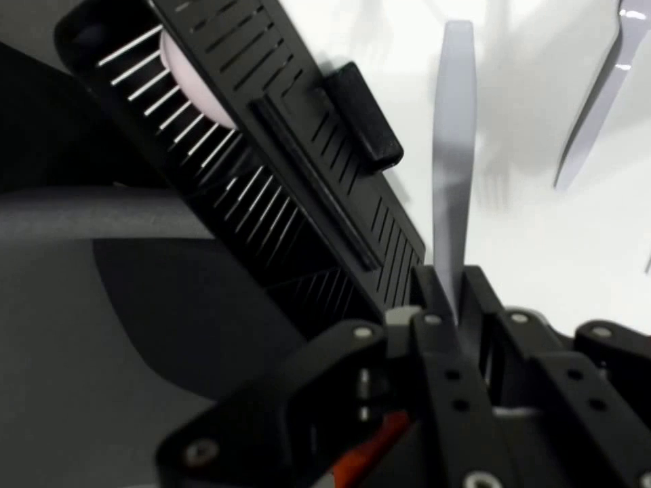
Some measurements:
Operator: Tell me: pixel column 469, row 394 or pixel column 645, row 179, which is nearer the camera?
Robot: pixel column 469, row 394
Operator: Tell me the distance between pixel column 460, row 454 and the white table @ column 540, row 251. I need it in inches. Just the number.
Robot: 14
Operator: Checking: how far is pixel column 421, row 23 from the black cutlery box @ column 317, row 186? I need it in inches. Just the number.
Robot: 5
Operator: Assess if the black cutlery box @ column 317, row 186 is at a larger distance from the camera than the white table @ column 540, row 251.
Robot: no
Operator: Which of pixel column 421, row 23 and pixel column 460, row 454 is at the front, depth-wise?
Robot: pixel column 460, row 454
Operator: How far does the camera sit from pixel column 592, row 133? I need it in inches. Just the number.
Robot: 12
Operator: Estimate the camera's range to pixel column 380, row 188. I need it in inches. Just the number.
Robot: 14
